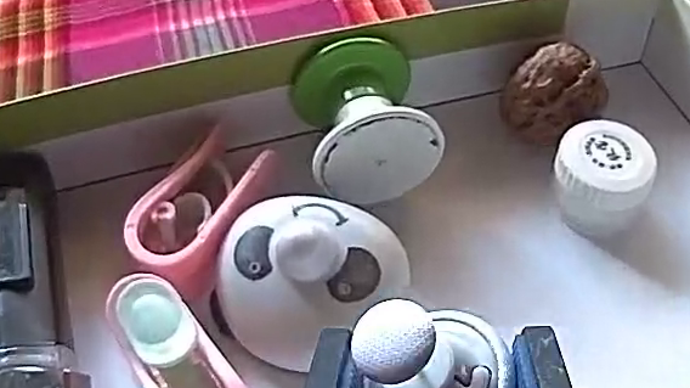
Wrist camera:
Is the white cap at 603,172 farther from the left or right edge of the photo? Left
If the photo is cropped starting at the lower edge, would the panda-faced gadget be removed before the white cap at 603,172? Yes
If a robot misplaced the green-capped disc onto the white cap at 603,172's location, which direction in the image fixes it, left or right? Left
